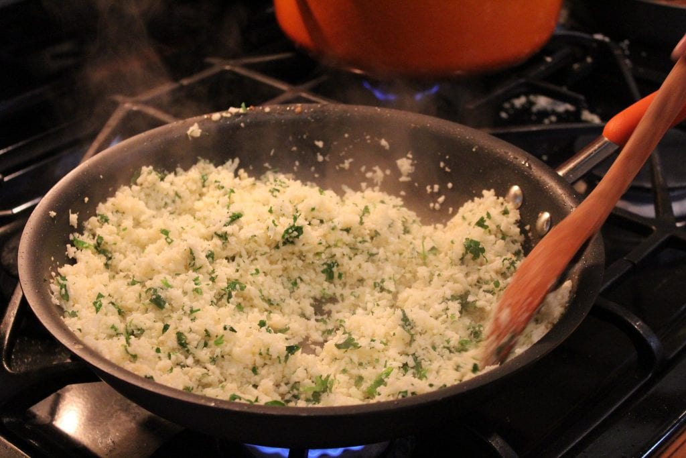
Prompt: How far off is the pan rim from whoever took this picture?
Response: 42.0 centimetres.

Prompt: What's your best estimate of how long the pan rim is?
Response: 26.8 centimetres.

